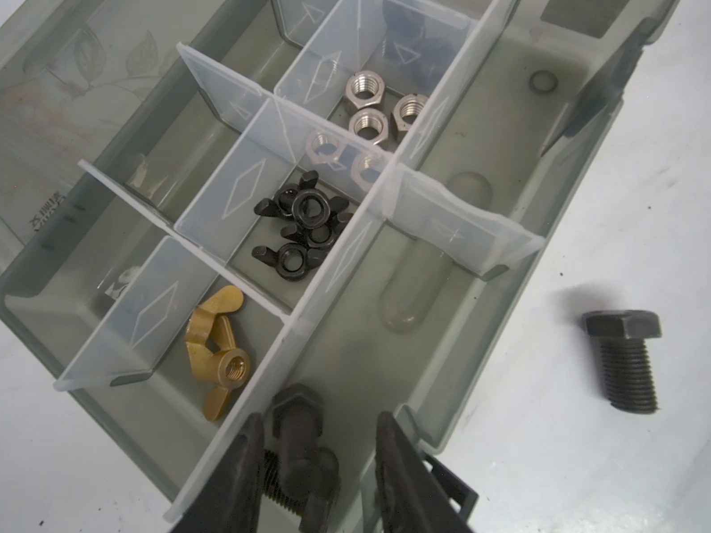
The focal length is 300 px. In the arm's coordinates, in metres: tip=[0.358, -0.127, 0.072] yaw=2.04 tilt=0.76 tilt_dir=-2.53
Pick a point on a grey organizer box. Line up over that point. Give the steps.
Grey organizer box: pixel (100, 251)
Spot straight below the gripper: (334, 401)
Gap right in the picture ≈ -0.137 m
Gap up in the picture ≈ 0.076 m
Picture right, in the arm's axes = (cos(yaw), sin(yaw)) = (cos(2.04), sin(2.04)) = (-0.452, 0.892)
Picture up, in the arm's axes = (-sin(yaw), cos(yaw)) = (-0.892, -0.452)
Move = gap right · picture right + gap up · picture up = -0.137 · (-0.452, 0.892) + 0.076 · (-0.892, -0.452) = (-0.006, -0.157) m
Target = tip + move = (0.358, -0.127) + (-0.006, -0.157) = (0.352, -0.284) m
Length of the move = √((-0.006)² + (-0.157)²) = 0.157 m
Lined up already (within 0.02 m)? 0.157 ≥ 0.02, so no
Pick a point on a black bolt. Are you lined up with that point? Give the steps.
Black bolt: pixel (621, 329)
Spot straight below the gripper: (334, 401)
Gap right in the picture ≈ 0.125 m
Gap up in the picture ≈ 0.031 m
Picture right, in the arm's axes = (cos(yaw), sin(yaw)) = (cos(2.04), sin(2.04)) = (-0.452, 0.892)
Picture up, in the arm's axes = (-sin(yaw), cos(yaw)) = (-0.892, -0.452)
Move = gap right · picture right + gap up · picture up = 0.125 · (-0.452, 0.892) + 0.031 · (-0.892, -0.452) = (-0.084, 0.097) m
Target = tip + move = (0.358, -0.127) + (-0.084, 0.097) = (0.274, -0.030) m
Length of the move = √((-0.084)² + 0.097²) = 0.128 m
Lined up (within 0.02 m)? 0.128 ≥ 0.02, so no
